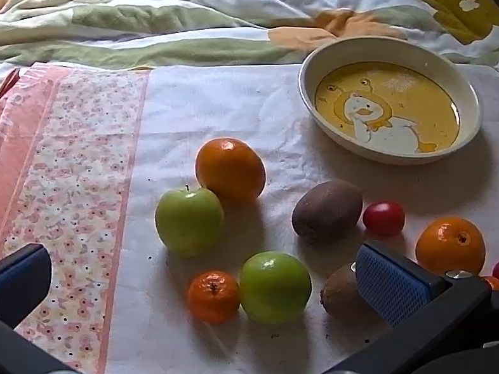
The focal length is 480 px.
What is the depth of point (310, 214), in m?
0.36
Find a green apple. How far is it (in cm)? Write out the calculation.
Location: (275, 282)
Endpoints: (239, 287), (311, 287)
Size in the image = 311 - 239 = 72 px
Real size ≈ 5.0 cm
Depth = focal length * real size / size in the image = 480 * 5.0 / 72 = 33.3 cm
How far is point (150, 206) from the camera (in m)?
0.42
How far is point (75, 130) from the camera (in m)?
0.50
